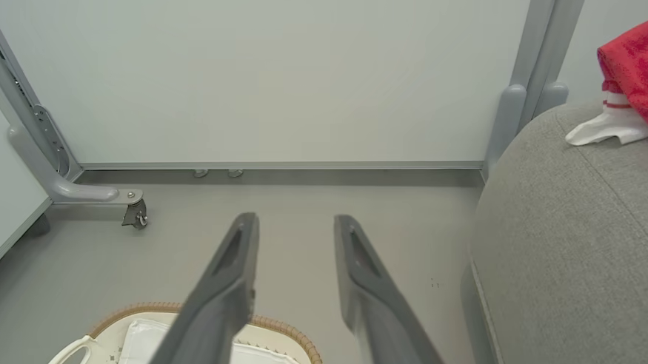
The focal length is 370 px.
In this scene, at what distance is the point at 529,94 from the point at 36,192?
97.4 cm

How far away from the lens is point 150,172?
93.5 centimetres

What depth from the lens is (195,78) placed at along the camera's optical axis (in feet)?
2.273

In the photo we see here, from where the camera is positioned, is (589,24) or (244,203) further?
(244,203)

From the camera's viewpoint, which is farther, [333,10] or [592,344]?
[333,10]

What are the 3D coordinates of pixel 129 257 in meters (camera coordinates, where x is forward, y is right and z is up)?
(0.700, -0.396, -0.155)

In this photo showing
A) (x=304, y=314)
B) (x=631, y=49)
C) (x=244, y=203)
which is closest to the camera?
(x=631, y=49)

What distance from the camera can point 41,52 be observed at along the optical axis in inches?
26.52

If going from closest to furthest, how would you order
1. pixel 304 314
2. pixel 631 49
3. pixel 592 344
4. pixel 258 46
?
pixel 592 344 → pixel 631 49 → pixel 304 314 → pixel 258 46

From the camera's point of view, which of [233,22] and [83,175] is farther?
[83,175]

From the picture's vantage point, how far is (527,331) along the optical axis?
34.7 cm

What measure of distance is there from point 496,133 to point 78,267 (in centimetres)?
85.8

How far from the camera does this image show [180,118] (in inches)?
29.46

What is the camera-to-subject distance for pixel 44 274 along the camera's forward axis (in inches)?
26.51

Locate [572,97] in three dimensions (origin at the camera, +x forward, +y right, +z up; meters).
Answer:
(0.672, 0.425, 0.145)

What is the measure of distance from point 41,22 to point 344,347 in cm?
80.1

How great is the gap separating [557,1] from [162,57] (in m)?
0.665

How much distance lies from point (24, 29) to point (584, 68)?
1.017 meters

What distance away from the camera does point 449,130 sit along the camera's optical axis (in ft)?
2.381

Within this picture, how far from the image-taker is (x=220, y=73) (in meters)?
0.684

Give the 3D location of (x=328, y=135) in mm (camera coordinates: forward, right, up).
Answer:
(750, 8, 95)

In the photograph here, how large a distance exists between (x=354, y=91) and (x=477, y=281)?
385mm

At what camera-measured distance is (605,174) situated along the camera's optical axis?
31.9 cm
